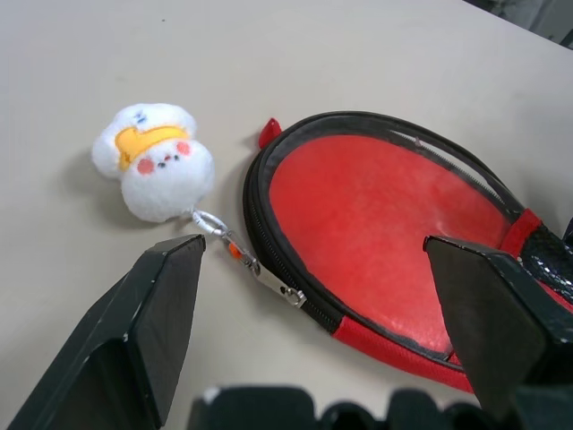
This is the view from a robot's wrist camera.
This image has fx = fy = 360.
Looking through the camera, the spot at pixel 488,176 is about 260 millimetres away.
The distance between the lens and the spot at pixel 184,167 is 176 millimetres.
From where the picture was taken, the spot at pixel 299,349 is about 168 millimetres away.
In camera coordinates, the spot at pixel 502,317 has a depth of 67 millimetres.
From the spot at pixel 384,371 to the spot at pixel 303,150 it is 136 millimetres.
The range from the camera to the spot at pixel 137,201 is 171 millimetres.
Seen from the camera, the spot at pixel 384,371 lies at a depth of 172 millimetres.
